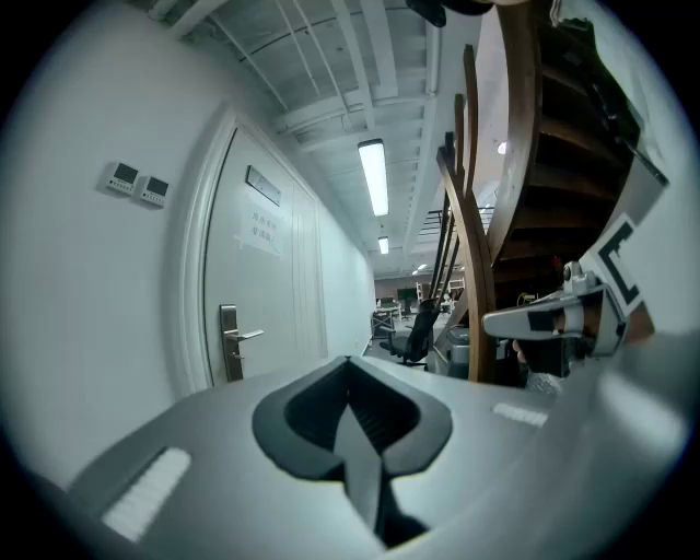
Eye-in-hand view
1. distance camera the spot at [420, 327]
Tell me briefly.
Estimated at 66.5 in.
2. In this picture, how far from the camera is the spot at [470, 338]? Tell me briefly.
It's 39.2 in away.
3. Find the distance between the spot at [477, 223] and the camera. Tell me briefly.
37.4 in.
